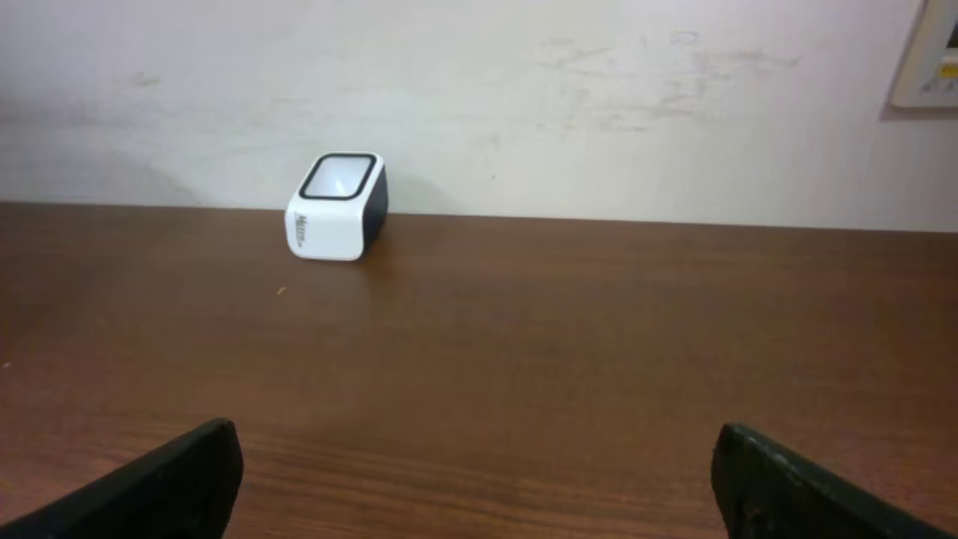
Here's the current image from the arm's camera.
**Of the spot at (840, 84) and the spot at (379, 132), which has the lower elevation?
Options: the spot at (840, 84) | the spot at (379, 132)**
the spot at (379, 132)

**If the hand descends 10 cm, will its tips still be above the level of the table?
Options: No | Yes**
Yes

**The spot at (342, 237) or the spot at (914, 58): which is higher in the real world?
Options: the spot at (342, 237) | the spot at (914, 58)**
the spot at (914, 58)

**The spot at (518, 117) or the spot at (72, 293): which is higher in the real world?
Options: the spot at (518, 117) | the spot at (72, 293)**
the spot at (518, 117)

